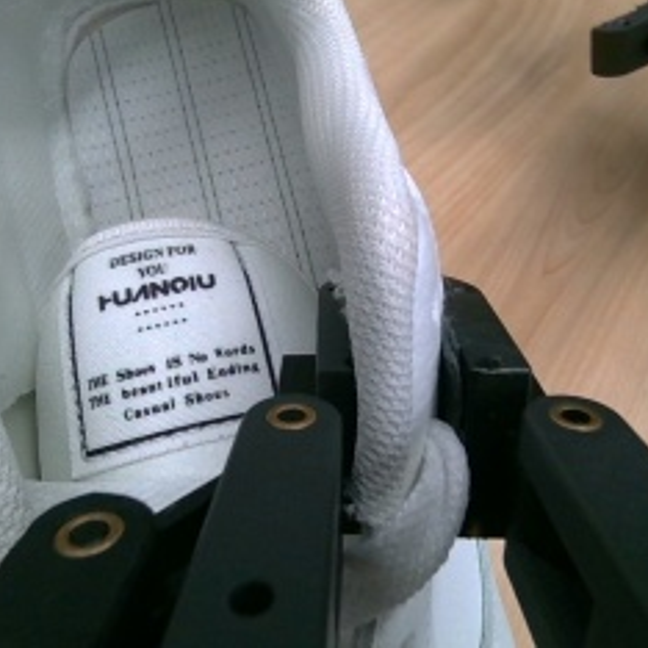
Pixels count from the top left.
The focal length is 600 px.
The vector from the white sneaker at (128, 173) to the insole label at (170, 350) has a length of 6.7 cm.
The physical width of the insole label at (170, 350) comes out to 3.7 cm.
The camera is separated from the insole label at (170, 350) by 11.3 cm.
